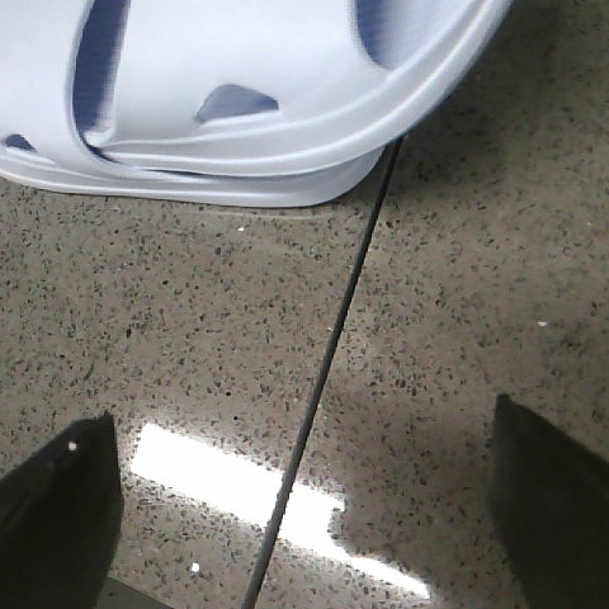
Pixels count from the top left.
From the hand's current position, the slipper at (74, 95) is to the left.
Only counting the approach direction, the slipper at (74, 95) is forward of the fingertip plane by 17.4 cm.
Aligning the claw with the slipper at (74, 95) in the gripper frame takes 9.4 cm left and 5.5 cm up.
